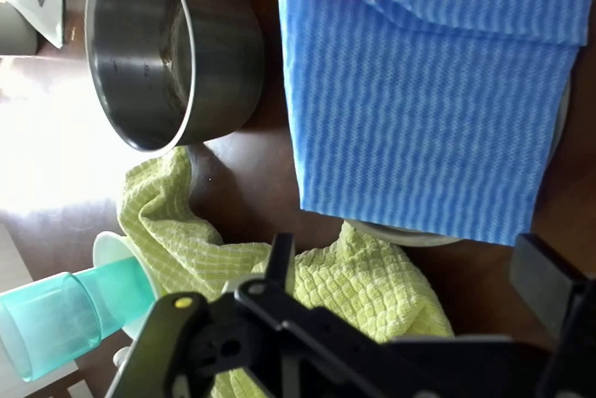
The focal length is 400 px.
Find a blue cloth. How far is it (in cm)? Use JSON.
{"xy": [425, 79], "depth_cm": 20.5}
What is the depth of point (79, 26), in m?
0.523
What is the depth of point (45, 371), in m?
0.386
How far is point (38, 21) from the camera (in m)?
0.575
